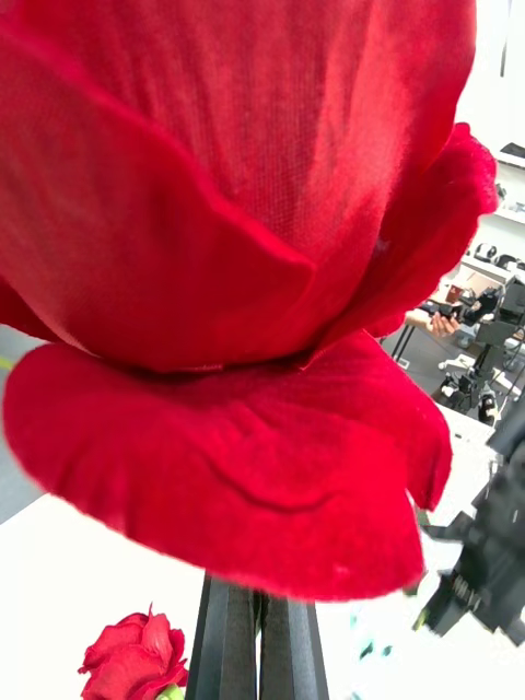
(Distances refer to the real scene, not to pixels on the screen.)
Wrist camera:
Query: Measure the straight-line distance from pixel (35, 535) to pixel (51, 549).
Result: 2.5 cm
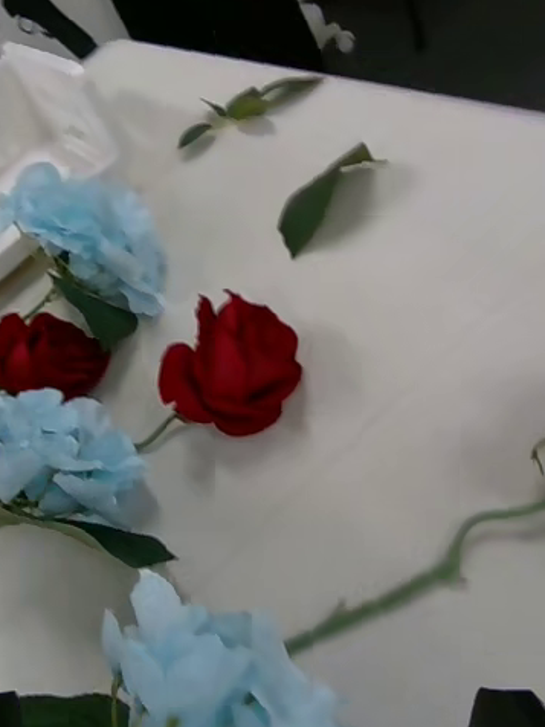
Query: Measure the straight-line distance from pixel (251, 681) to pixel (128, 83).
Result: 84.6 cm
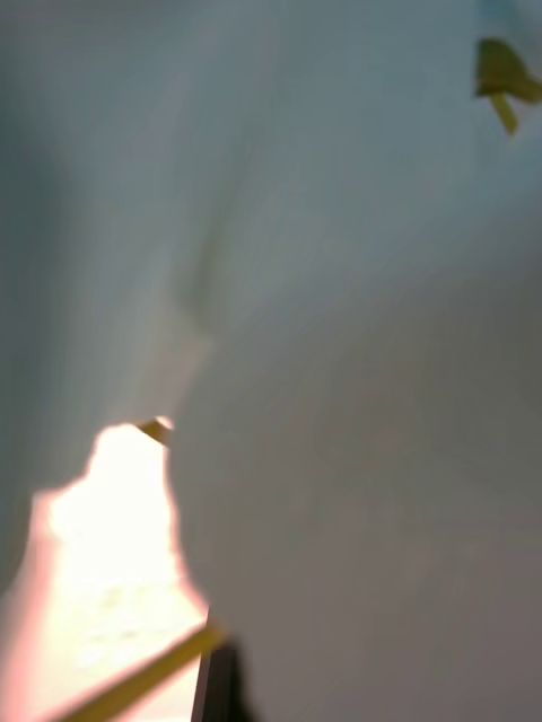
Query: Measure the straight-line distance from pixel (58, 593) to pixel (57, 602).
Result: 0.7 cm
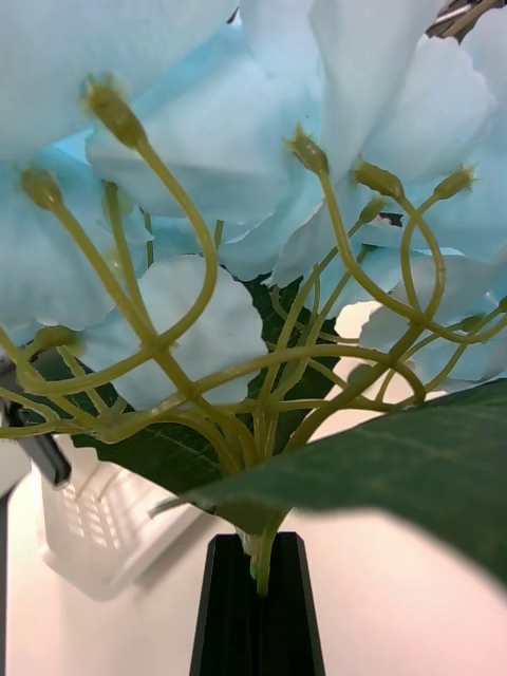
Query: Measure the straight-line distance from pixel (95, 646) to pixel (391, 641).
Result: 35.2 cm
